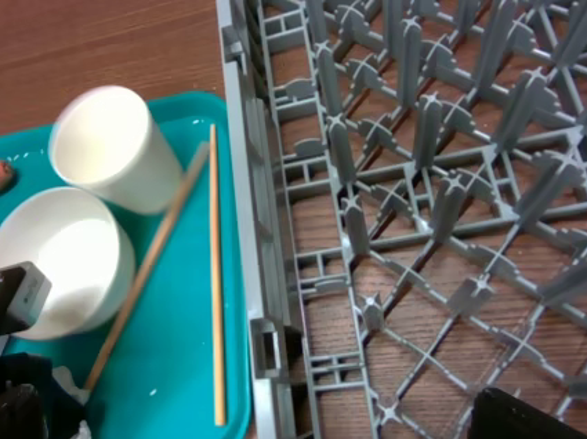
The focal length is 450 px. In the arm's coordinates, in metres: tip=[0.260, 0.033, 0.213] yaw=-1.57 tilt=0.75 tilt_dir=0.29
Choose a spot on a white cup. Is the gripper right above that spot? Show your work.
White cup: at (113, 159)
Spot straight below the gripper: (339, 389)
Gap right in the image ≈ -0.139 m
Gap up in the image ≈ 0.147 m
Image right, in the arm's axes = (cos(yaw), sin(yaw)) = (cos(-1.57), sin(-1.57)) = (0.001, -1.000)
Image up, in the arm's axes = (-sin(yaw), cos(yaw)) = (1.000, 0.001)
Move = gap right × image right + gap up × image up = -0.139 × (0.001, -1.000) + 0.147 × (1.000, 0.001) = (0.147, 0.139) m
Target = tip + move = (0.260, 0.033) + (0.147, 0.139) = (0.407, 0.172) m
Length of the move = √(0.147² + 0.139²) = 0.202 m
Lined up (within 0.02 m)? 0.202 ≥ 0.02, so no
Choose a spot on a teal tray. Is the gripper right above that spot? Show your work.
Teal tray: at (151, 406)
Spot straight below the gripper: (339, 389)
Gap right in the image ≈ -0.138 m
Gap up in the image ≈ -0.015 m
Image right, in the arm's axes = (cos(yaw), sin(yaw)) = (cos(-1.57), sin(-1.57)) = (0.001, -1.000)
Image up, in the arm's axes = (-sin(yaw), cos(yaw)) = (1.000, 0.001)
Move = gap right × image right + gap up × image up = -0.138 × (0.001, -1.000) + (-0.015) × (1.000, 0.001) = (-0.015, 0.138) m
Target = tip + move = (0.260, 0.033) + (-0.015, 0.138) = (0.245, 0.171) m
Length of the move = √((-0.015)² + 0.138²) = 0.139 m
Lined up (within 0.02 m)? 0.139 ≥ 0.02, so no
